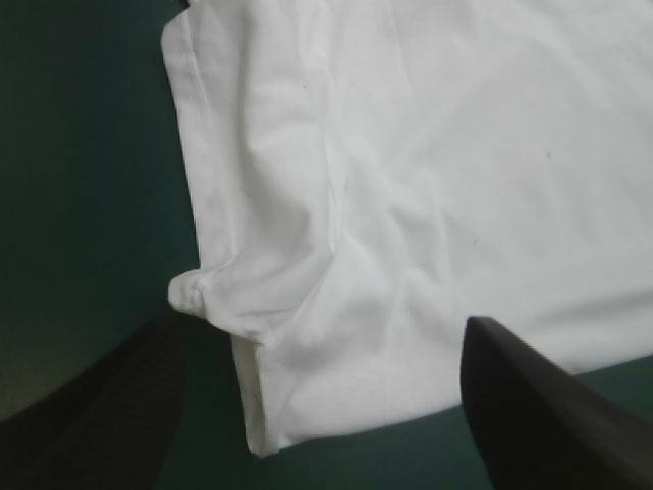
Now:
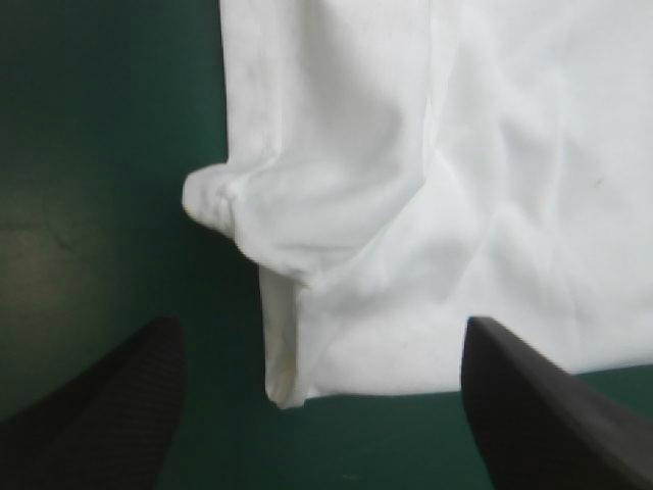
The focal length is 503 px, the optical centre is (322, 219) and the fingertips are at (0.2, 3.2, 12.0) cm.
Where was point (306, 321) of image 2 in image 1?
[265, 372]
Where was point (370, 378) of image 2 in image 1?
[328, 420]
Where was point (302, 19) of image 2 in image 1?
[240, 162]
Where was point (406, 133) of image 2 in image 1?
[313, 224]
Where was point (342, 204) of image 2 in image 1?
[276, 278]
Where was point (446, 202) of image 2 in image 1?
[360, 272]
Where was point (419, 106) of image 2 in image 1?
[322, 206]
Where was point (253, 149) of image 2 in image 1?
[217, 255]
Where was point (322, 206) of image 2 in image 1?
[264, 283]
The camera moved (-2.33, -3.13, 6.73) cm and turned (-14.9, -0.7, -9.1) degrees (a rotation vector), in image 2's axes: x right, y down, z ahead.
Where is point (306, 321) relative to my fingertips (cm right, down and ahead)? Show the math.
In image 1: (265, 372)
Lens distortion: small
Without the rotation = (265, 372) rotated by (14.9, 0.7, 9.1) degrees = (261, 227)
Disparity in y = 227 − 321 = -94 px
Pixels from centre = 227 − 219 = 8 px
Depth = (focal length × move down − pixels from centre × move ahead) ÷ disparity = (503 × (-3.13) − 8 × 6.73) ÷ (-94) = (-1574.39 − 53.84) ÷ (-94) = -1628.23 ÷ (-94) = 17.3 cm
Right of the camera = (x − centre x) × depth ÷ focal length = (306 − 322) × 17.3 ÷ 503 = -0.6 cm
Down from the camera = (y − centre y) × depth ÷ focal length = (321 − 219) × 17.3 ÷ 503 = 3.5 cm
Offset = (right, down, depth) − fingertips = (-0.6, 3.5, 17.3) − (0.2, 3.2, 12.0) = (-0.8, 0.3, 5.3) cm
If I closed now, would that point be between the fingertips? no
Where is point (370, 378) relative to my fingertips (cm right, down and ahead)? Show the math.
In image 1: (328, 420)
Lens distortion: small
Without the rotation = (328, 420) rotated by (14.9, 0.7, 9.1) degrees = (314, 279)
Disparity in y = 279 − 378 = -99 px
Pixels from centre = 279 − 219 = 60 px
Depth = (focal length × move down − pixels from centre × move ahead) ÷ disparity = (503 × (-3.13) − 60 × 6.73) ÷ (-99) = (-1574.39 − 403.8) ÷ (-99) = -1978.19 ÷ (-99) = 20.0 cm
Right of the camera = (x − centre x) × depth ÷ focal length = (370 − 322) × 20.0 ÷ 503 = 1.9 cm
Down from the camera = (y − centre y) × depth ÷ focal length = (378 − 219) × 20.0 ÷ 503 = 6.3 cm
Offset = (right, down, depth) − fingertips = (1.9, 6.3, 20.0) − (0.2, 3.2, 12.0) = (1.7, 3.1, 8.0) cm
If I closed now, would that point be between the fingertips? no
